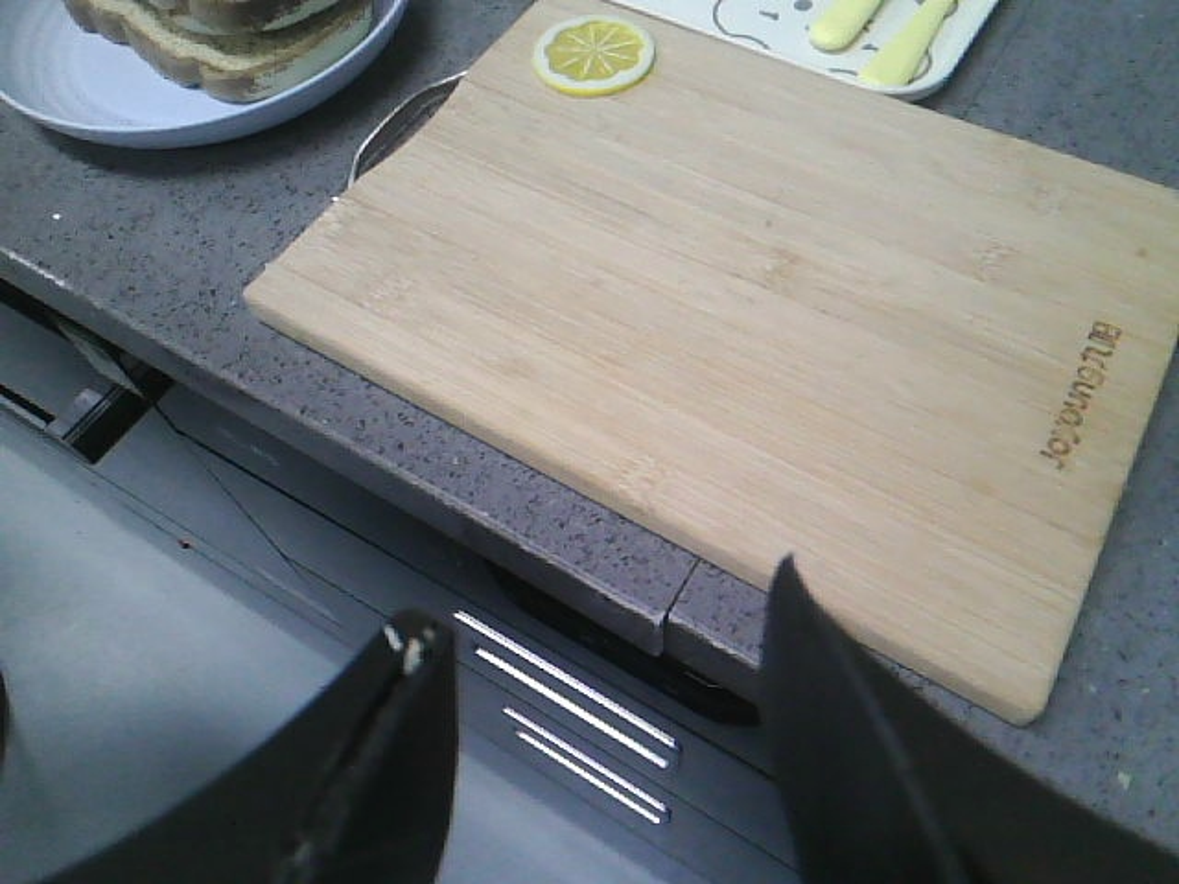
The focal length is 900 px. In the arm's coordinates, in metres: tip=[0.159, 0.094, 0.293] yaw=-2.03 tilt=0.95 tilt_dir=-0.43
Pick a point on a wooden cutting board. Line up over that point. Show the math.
Wooden cutting board: pixel (787, 312)
Where the gripper would land: (633, 868)
Gap right in the image: about 0.068 m
Gap up in the image: about 0.195 m
Image right, in the arm's axes = (cos(yaw), sin(yaw)) = (cos(-2.03), sin(-2.03)) = (-0.443, -0.896)
Image up, in the arm's axes = (-sin(yaw), cos(yaw)) = (0.896, -0.443)
Move = gap right * image right + gap up * image up = 0.068 * (-0.443, -0.896) + 0.195 * (0.896, -0.443) = (0.145, -0.147) m
Goal = tip + move = (0.159, 0.094) + (0.145, -0.147) = (0.304, -0.053) m
Length of the move = sqrt(0.145^2 + (-0.147)^2) = 0.206 m
Already lined up (within 0.02 m)? 0.206 >= 0.02, so no
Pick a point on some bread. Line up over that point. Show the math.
Bread: pixel (231, 65)
Where the gripper would land: (633, 868)
Gap right in the image: about -0.180 m
Gap up in the image: about 0.351 m
Image right, in the arm's axes = (cos(yaw), sin(yaw)) = (cos(-2.03), sin(-2.03)) = (-0.443, -0.896)
Image up, in the arm's axes = (-sin(yaw), cos(yaw)) = (0.896, -0.443)
Move = gap right * image right + gap up * image up = -0.180 * (-0.443, -0.896) + 0.351 * (0.896, -0.443) = (0.394, 0.006) m
Goal = tip + move = (0.159, 0.094) + (0.394, 0.006) = (0.553, 0.100) m
Length of the move = sqrt(0.394^2 + 0.006^2) = 0.394 m
Already lined up (within 0.02 m)? 0.394 >= 0.02, so no
